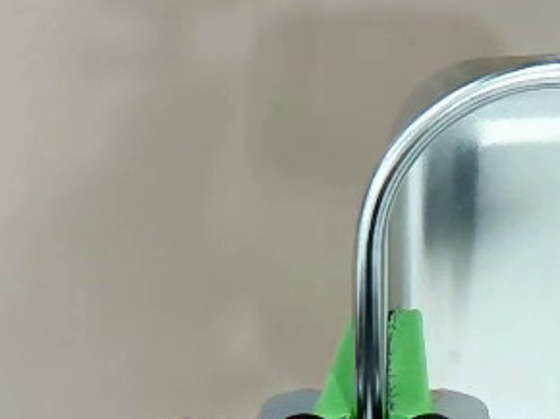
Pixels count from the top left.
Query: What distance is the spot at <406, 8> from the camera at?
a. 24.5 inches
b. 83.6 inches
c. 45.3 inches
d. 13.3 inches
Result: d.
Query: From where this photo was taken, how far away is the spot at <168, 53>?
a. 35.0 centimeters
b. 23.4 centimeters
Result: a.
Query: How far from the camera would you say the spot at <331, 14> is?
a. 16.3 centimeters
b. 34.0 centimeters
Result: b.
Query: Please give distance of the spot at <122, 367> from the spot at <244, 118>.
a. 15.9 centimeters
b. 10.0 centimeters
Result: a.
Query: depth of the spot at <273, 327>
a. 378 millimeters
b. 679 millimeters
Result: a.
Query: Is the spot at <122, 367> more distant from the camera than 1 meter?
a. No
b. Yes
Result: a.
